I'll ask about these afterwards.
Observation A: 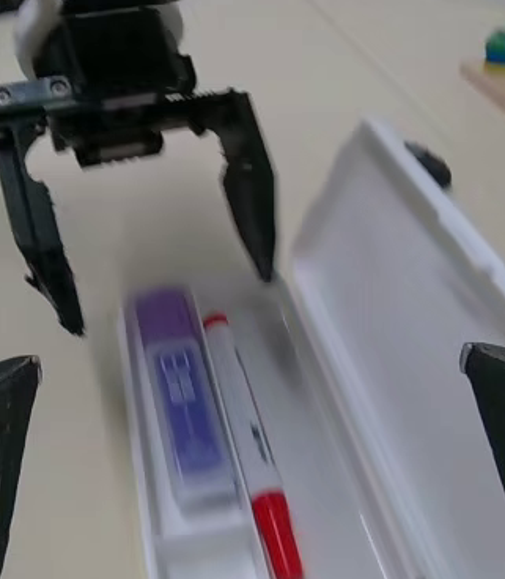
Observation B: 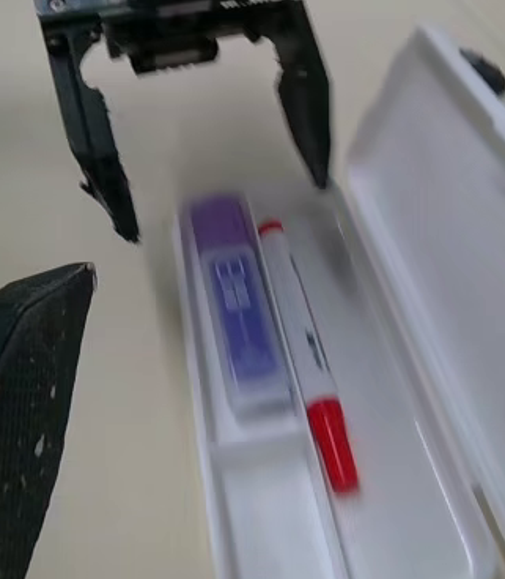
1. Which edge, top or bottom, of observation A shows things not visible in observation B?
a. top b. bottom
a
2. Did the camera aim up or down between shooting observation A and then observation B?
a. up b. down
b
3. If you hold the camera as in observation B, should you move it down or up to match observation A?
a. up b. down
a
